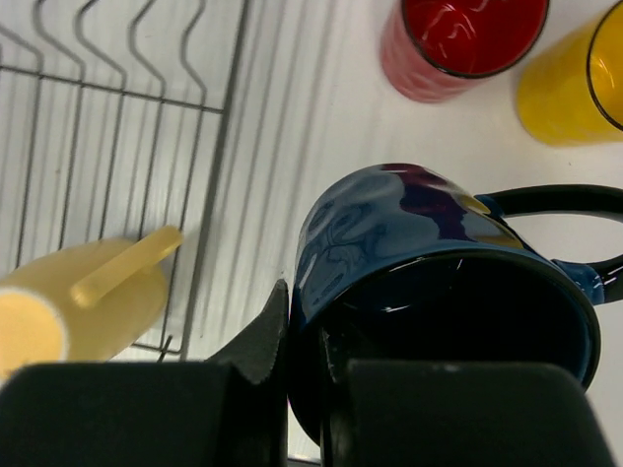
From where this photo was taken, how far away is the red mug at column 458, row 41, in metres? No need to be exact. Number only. 0.30
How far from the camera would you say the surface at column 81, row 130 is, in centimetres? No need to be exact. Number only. 30
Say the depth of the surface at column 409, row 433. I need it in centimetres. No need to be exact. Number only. 3
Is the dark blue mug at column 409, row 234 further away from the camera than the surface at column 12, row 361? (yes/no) No.
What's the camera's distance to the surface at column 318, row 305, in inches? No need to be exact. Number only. 4
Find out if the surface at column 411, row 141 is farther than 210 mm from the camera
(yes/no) Yes.
